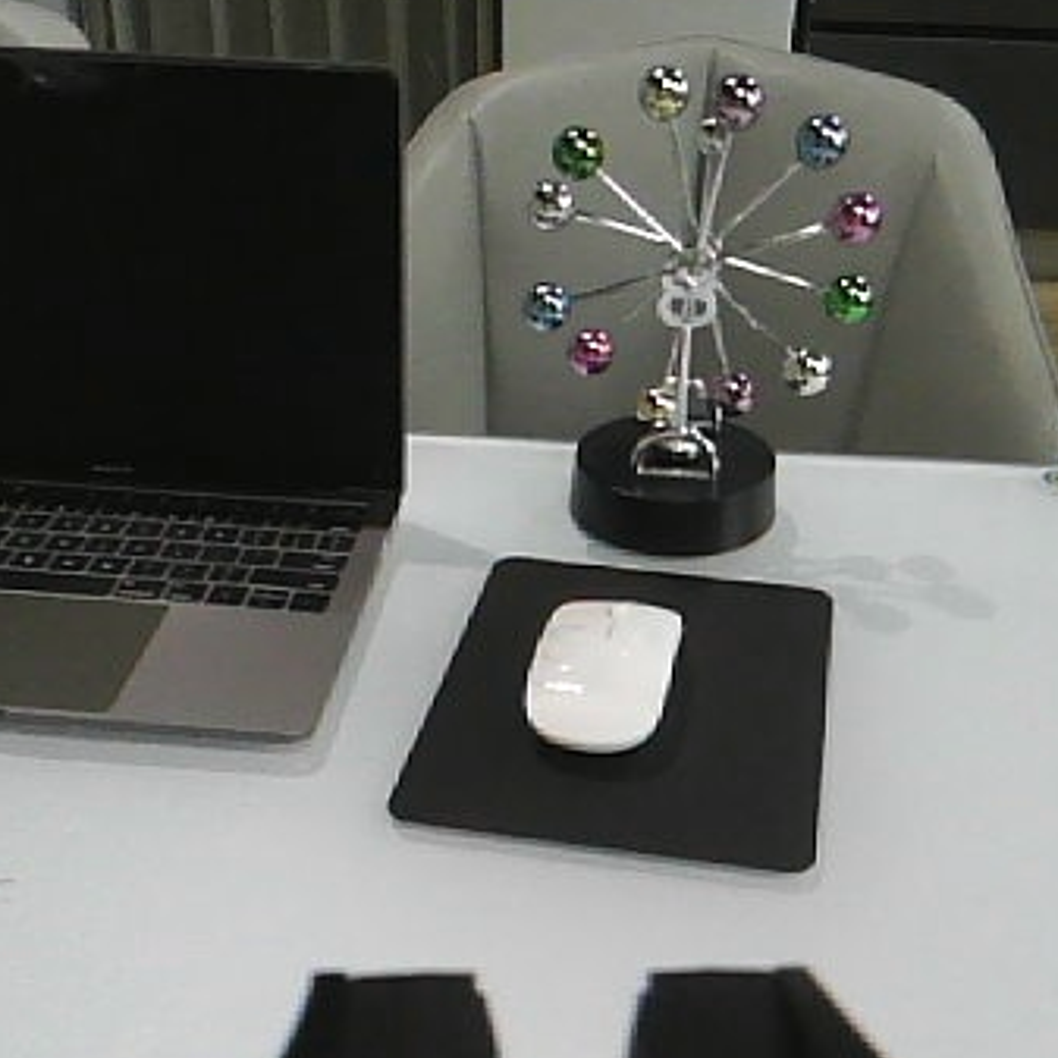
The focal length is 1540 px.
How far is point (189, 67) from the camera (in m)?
0.720
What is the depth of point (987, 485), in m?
0.832
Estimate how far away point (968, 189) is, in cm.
93.3
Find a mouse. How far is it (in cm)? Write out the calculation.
Pixel: (604, 660)
Edge pixels: (532, 657), (666, 690)
Size in the image = √((666 − 532)² + (690 − 657)²) = 138 px
Real size ≈ 5.8 cm
Distance = focal length × real size ÷ size in the image = 1540 × 5.8 ÷ 138 = 64.7 cm
